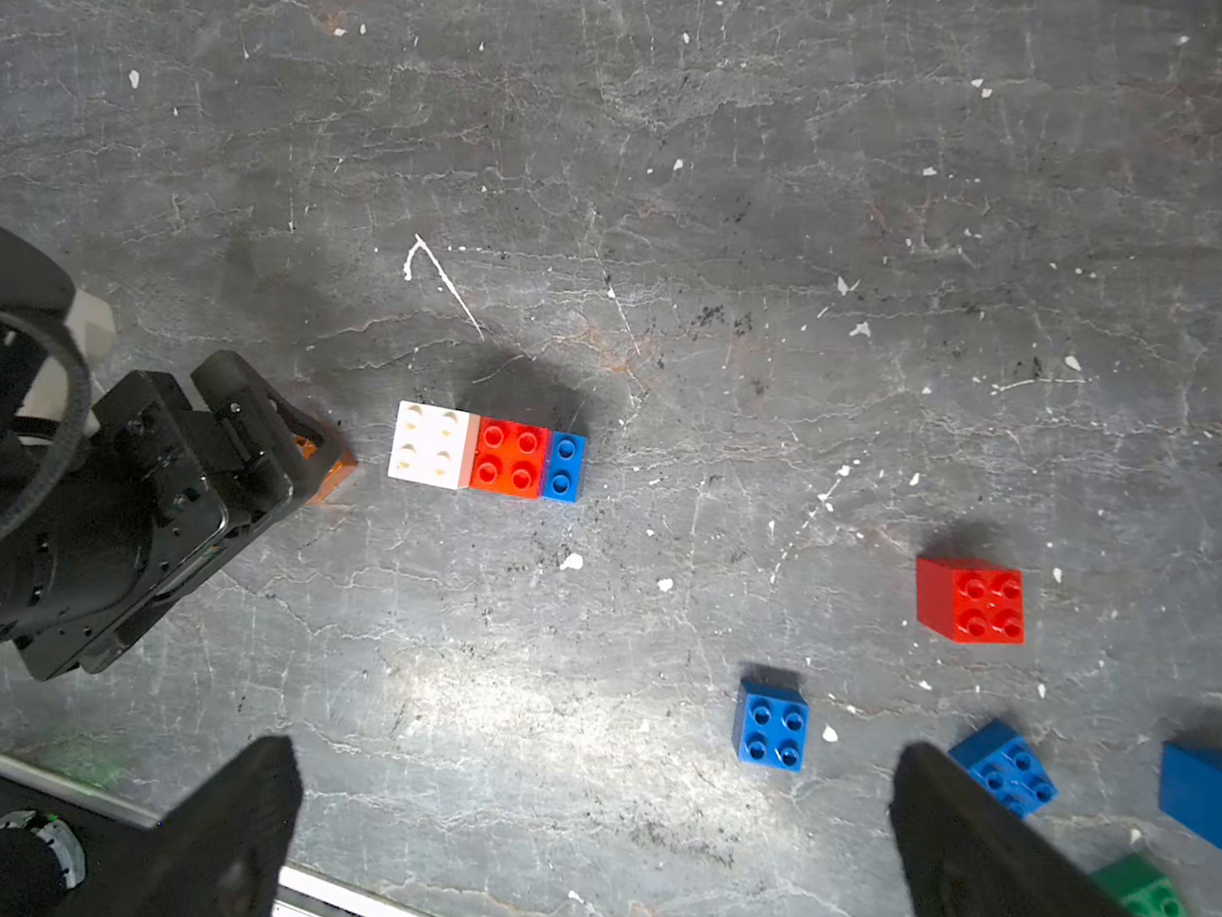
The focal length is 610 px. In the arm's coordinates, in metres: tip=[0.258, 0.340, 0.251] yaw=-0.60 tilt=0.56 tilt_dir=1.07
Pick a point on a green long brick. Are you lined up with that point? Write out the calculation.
Green long brick: pixel (1133, 882)
Where the gripper would land: (633, 566)
Error right in the picture ~ 0.248 m
Error up in the picture ~ -0.138 m
Picture right, in the arm's axes = (cos(yaw), sin(yaw)) = (cos(-0.60), sin(-0.60)) = (0.825, -0.565)
Picture up, in the arm's axes = (-sin(yaw), cos(yaw)) = (0.565, 0.825)
Move = error right * picture right + error up * picture up = 0.248 * (0.825, -0.565) + (-0.138) * (0.565, 0.825) = (0.127, -0.254) m
Goal = tip + move = (0.258, 0.340) + (0.127, -0.254) = (0.385, 0.086) m
Distance to move = sqrt(0.127**2 + (-0.254)**2) = 0.284 m
Lined up (within 0.02 m)? 0.284 >= 0.02, so no
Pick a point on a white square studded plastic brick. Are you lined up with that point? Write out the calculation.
White square studded plastic brick: pixel (431, 433)
Where the gripper would land: (633, 566)
Error right in the picture ~ -0.086 m
Error up in the picture ~ 0.061 m
Picture right, in the arm's axes = (cos(yaw), sin(yaw)) = (cos(-0.60), sin(-0.60)) = (0.825, -0.565)
Picture up, in the arm's axes = (-sin(yaw), cos(yaw)) = (0.565, 0.825)
Move = error right * picture right + error up * picture up = -0.086 * (0.825, -0.565) + 0.061 * (0.565, 0.825) = (-0.036, 0.099) m
Goal = tip + move = (0.258, 0.340) + (-0.036, 0.099) = (0.222, 0.439) m
Distance to move = sqrt((-0.036)**2 + 0.099**2) = 0.105 m
Lined up (within 0.02 m)? 0.105 >= 0.02, so no
